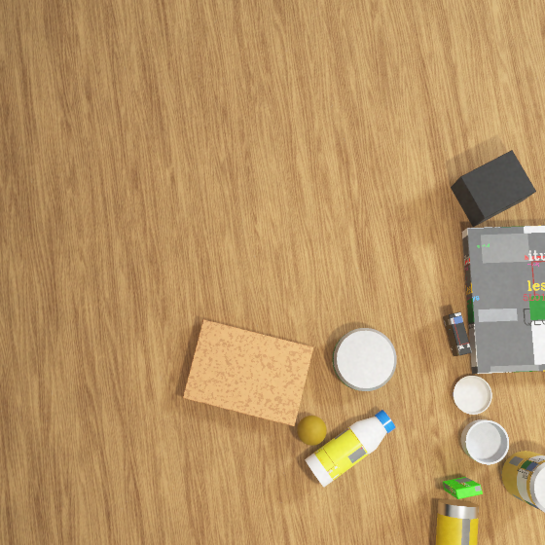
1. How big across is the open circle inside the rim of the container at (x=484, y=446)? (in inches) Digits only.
2
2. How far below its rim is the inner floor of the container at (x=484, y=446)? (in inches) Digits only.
1
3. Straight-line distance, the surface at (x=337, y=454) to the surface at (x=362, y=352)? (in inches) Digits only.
5
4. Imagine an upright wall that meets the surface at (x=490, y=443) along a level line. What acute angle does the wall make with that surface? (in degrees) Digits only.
90
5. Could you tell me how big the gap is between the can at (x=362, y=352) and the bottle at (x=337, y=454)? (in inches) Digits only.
1
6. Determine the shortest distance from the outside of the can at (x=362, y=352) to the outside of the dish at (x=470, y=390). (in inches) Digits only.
3
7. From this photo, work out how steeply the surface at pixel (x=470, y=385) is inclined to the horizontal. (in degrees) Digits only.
0
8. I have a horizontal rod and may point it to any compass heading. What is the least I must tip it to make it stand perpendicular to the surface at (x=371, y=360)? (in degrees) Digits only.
90
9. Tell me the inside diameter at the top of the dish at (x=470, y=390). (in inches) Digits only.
2
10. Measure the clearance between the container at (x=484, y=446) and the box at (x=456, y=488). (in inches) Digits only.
1
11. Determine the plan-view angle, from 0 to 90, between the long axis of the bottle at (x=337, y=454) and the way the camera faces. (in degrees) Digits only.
56
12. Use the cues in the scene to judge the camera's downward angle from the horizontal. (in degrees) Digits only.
82
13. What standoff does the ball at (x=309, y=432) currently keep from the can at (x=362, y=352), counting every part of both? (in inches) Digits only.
2
